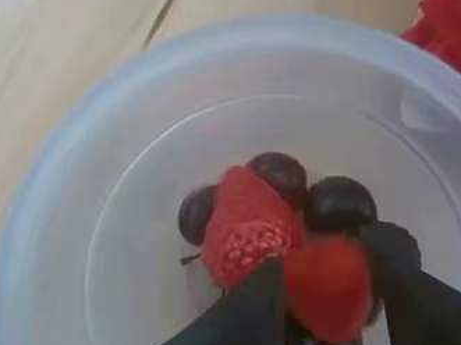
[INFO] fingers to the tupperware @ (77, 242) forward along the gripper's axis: 0.05 metres.
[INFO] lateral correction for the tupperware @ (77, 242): Left 0.08 metres.
